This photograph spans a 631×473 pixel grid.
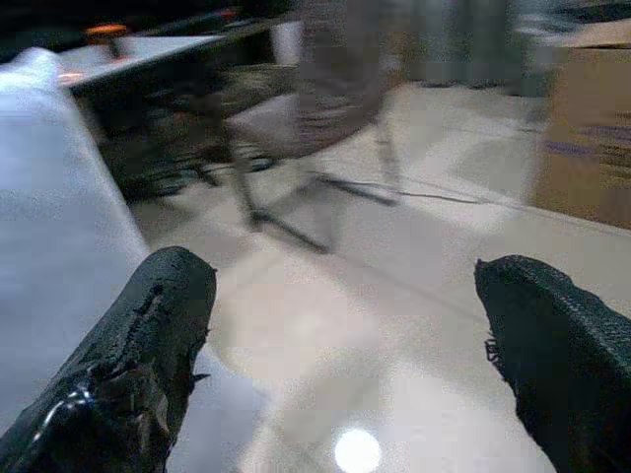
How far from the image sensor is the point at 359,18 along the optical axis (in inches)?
38.47

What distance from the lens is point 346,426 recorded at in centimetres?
90.4

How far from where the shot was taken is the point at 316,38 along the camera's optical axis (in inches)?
37.97

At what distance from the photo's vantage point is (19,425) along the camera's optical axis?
5.8cm

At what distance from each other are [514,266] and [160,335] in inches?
2.85

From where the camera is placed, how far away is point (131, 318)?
68mm

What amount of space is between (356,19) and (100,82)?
663mm

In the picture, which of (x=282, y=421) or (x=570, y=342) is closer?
(x=570, y=342)

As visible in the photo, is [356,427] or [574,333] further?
[356,427]

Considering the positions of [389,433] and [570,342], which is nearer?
[570,342]

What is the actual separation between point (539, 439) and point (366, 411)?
0.923 meters

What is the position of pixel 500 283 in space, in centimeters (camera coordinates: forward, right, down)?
(9.0, 4.2, 1.2)

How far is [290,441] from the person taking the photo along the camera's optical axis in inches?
35.47

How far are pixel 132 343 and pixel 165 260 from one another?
0.087ft

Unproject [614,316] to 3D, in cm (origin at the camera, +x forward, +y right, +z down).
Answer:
(7.1, 5.3, 1.5)

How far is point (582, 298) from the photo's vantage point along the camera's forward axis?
7.4cm

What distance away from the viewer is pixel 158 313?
0.071 metres

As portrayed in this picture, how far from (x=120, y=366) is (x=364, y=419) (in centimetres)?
95.2

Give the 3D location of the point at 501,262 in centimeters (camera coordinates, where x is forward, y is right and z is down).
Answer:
(9.3, 4.3, 0.7)

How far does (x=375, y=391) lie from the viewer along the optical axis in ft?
3.122

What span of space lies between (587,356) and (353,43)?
1061mm
